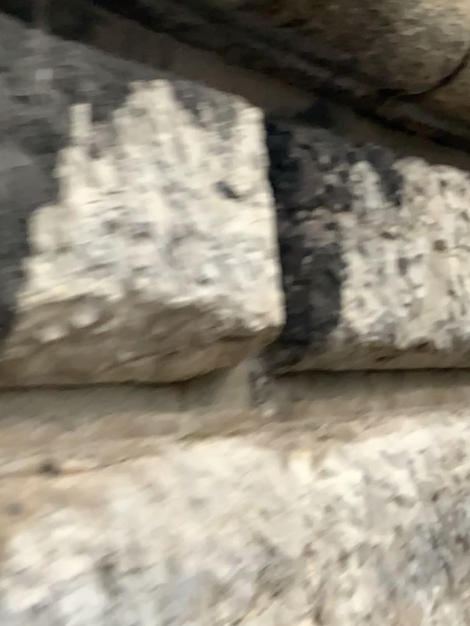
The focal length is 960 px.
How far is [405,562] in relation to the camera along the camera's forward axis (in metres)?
1.24

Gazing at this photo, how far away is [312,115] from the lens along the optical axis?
4.67 feet

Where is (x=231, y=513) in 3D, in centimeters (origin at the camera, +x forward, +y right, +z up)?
(98, 0, -21)

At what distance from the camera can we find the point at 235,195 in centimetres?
107

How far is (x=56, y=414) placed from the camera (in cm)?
94

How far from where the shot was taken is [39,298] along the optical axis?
82 cm

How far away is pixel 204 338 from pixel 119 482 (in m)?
0.20

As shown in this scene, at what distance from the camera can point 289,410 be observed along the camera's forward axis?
1.23 meters

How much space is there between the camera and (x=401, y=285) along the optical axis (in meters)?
1.37

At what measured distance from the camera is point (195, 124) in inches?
40.1

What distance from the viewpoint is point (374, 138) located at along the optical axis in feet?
4.90

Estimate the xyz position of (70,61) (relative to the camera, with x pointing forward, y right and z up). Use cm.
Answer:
(88, -15, 23)

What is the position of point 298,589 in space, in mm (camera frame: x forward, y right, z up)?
(1048, 70, -302)
